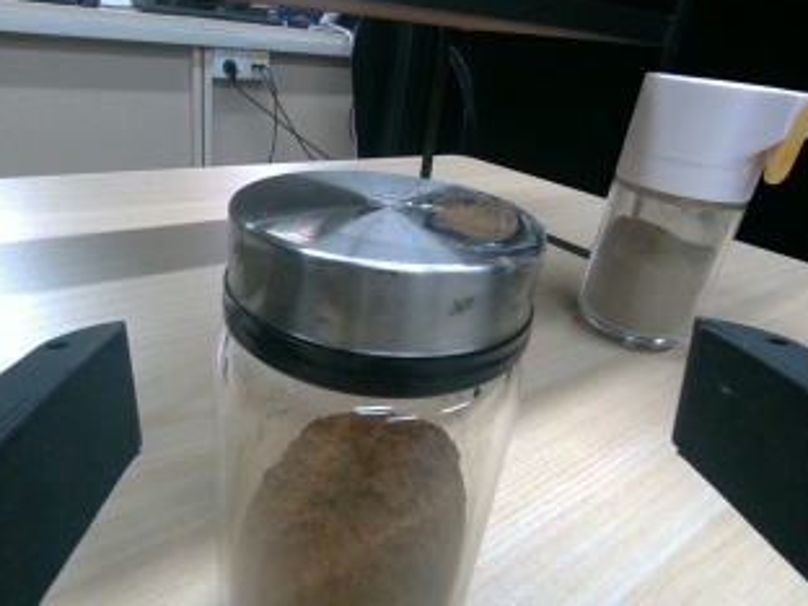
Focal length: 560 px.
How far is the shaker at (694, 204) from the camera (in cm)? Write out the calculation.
True size ≈ 16.5 cm
Edge pixels: (647, 349), (735, 84)
Apparent size = √((735 - 647)² + (349 - 84)²) = 279 px
Distance from the camera = focal length · true size / apparent size = 560 · 16.5 / 279 = 33.1 cm
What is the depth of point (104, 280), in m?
0.390
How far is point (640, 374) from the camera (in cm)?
34.4
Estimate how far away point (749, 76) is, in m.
1.010
